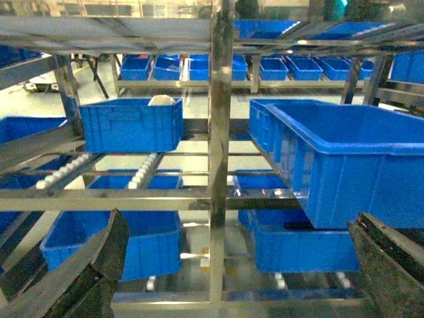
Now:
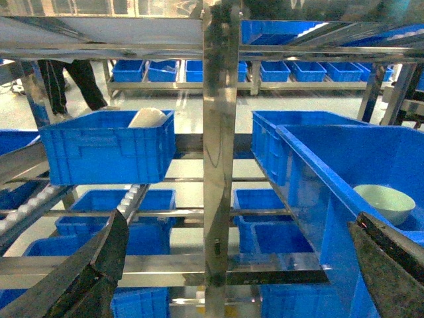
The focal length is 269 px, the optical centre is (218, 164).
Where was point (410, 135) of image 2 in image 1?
[371, 111]
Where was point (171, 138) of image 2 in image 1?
[181, 120]
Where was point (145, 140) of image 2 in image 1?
[162, 115]
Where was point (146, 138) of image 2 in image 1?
[162, 114]
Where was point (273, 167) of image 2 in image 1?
[264, 139]
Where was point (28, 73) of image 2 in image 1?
[61, 66]
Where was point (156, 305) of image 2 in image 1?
[169, 247]
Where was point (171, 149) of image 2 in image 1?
[180, 129]
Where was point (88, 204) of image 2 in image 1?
[106, 181]
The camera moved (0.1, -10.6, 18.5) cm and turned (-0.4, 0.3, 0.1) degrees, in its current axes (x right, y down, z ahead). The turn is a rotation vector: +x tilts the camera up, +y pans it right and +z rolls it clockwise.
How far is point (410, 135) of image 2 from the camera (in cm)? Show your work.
Match in image 1: (371, 111)
Lens distortion: small
Without the rotation = (371, 111) rotated by (0.4, -0.3, -0.1) degrees = (369, 109)
Disparity in x = 369 - 410 = -41 px
Pixels from centre = 369 - 218 = 151 px
Depth = (focal length * move right - pixels from centre * move ahead) / disparity = (269 * 0.1 - 151 * 18.5) / (-41) = (26.9 - 2793.5) / (-41) = -2766.6 / (-41) = 67.5 cm
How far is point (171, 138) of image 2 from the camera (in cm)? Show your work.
Match in image 1: (181, 120)
Lens distortion: small
Without the rotation = (181, 120) rotated by (0.4, -0.3, -0.1) degrees = (179, 118)
Disparity in y = 118 - 138 = -20 px
Pixels from centre = 118 - 164 = -46 px
Depth = (focal length * move down - pixels from centre * move ahead) / disparity = (269 * (-10.6) - (-46) * 18.5) / (-20) = (-2851.4 - (-851)) / (-20) = -2000.4 / (-20) = 100.0 cm
